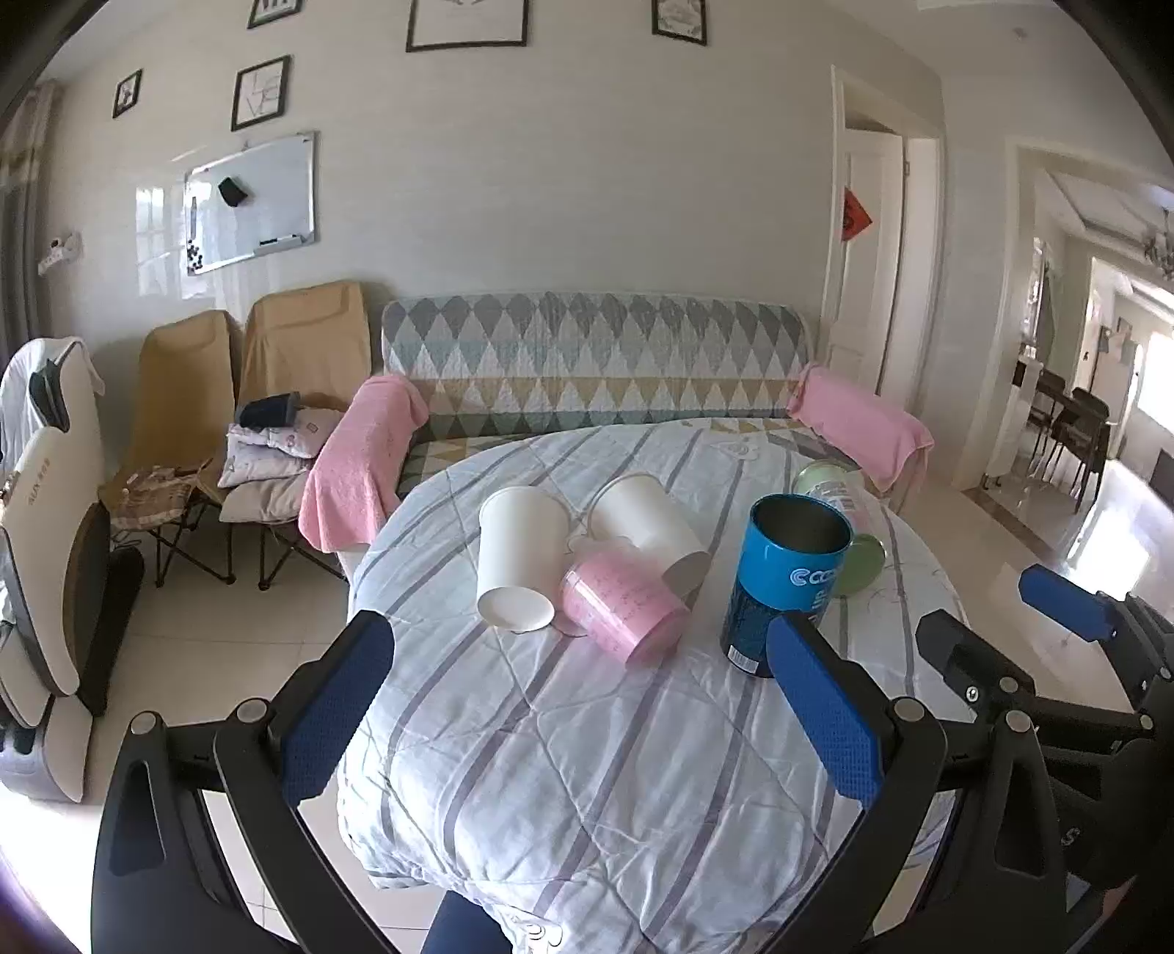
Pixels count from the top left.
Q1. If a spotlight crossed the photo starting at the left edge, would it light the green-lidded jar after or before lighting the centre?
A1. after

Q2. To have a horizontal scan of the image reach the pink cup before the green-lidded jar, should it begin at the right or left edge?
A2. left

